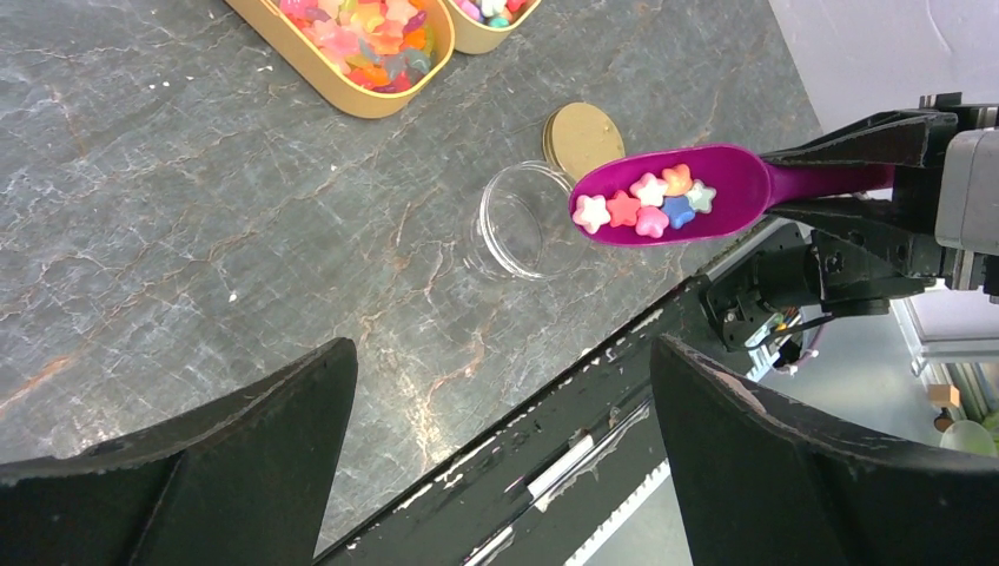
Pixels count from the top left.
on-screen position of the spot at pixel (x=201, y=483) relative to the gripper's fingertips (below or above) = below
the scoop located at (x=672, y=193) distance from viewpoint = 32.4 cm
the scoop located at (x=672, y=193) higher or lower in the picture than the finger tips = higher
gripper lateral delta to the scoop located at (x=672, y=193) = right: 10.8 cm
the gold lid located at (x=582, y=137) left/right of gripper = right
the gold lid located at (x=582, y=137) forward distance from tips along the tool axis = 30.1 cm
